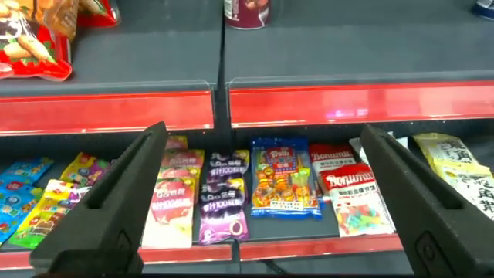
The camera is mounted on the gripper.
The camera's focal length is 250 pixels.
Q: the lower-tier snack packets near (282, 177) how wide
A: 15 centimetres
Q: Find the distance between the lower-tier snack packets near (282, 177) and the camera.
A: 63 centimetres
